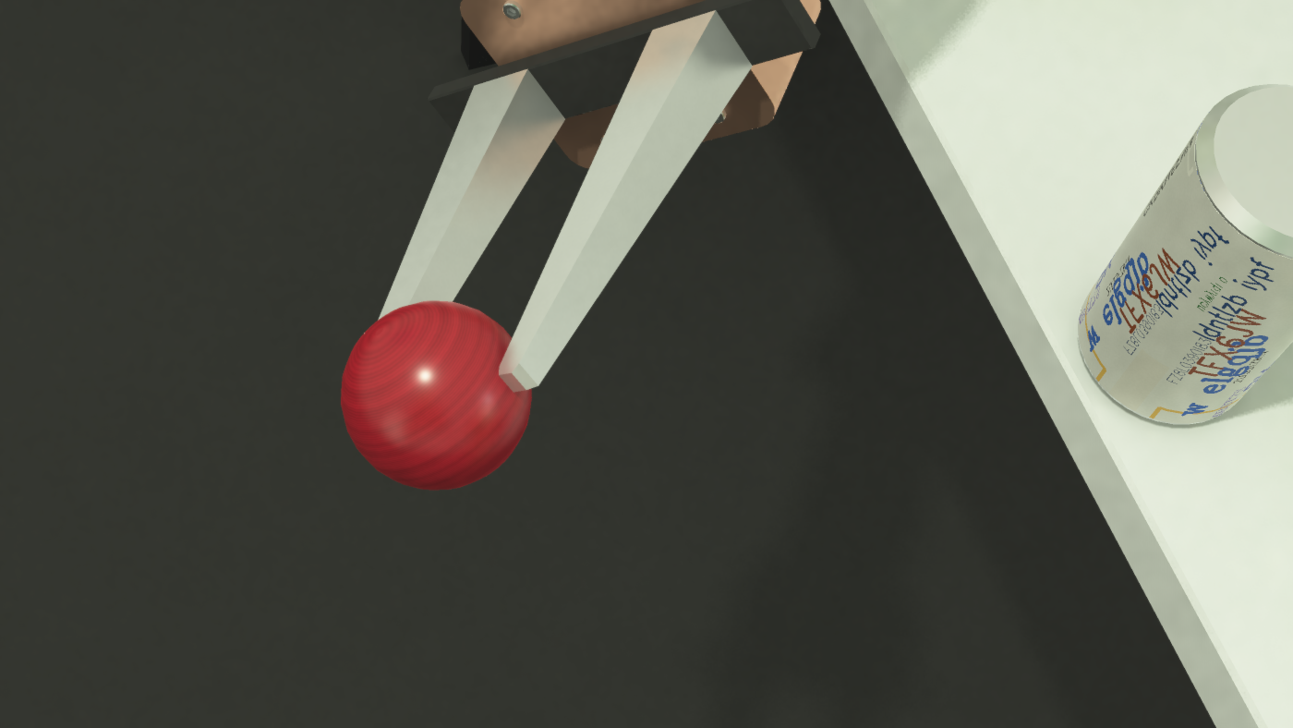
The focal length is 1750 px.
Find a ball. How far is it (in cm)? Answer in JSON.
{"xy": [432, 396], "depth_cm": 34.9}
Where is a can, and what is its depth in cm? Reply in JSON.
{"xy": [1202, 271], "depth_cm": 55.4}
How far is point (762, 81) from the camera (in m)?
0.423
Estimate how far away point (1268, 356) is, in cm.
58.8
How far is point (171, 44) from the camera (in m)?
1.395
